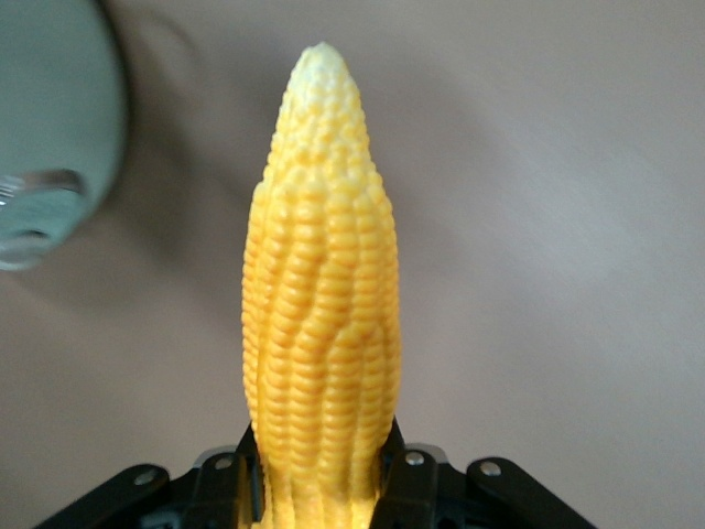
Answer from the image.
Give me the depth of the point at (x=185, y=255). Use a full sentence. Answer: The distance from the camera to the point at (x=185, y=255) is 35.2 cm.
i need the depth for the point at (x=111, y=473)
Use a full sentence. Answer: The picture puts the point at (x=111, y=473) at a depth of 44.6 cm.
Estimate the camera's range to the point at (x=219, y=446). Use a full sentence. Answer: By my estimate, the point at (x=219, y=446) is 40.1 cm from the camera.
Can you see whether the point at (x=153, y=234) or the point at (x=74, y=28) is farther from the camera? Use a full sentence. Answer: Of the point at (x=153, y=234) and the point at (x=74, y=28), the more remote from the camera is the point at (x=153, y=234).
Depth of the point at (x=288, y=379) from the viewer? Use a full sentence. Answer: The distance from the camera to the point at (x=288, y=379) is 11.3 cm.
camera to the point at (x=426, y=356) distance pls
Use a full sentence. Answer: Looking through the camera, the point at (x=426, y=356) is about 32.8 cm away.
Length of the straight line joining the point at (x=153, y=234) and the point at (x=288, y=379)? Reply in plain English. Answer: Straight-line distance, the point at (x=153, y=234) to the point at (x=288, y=379): 28.9 cm.
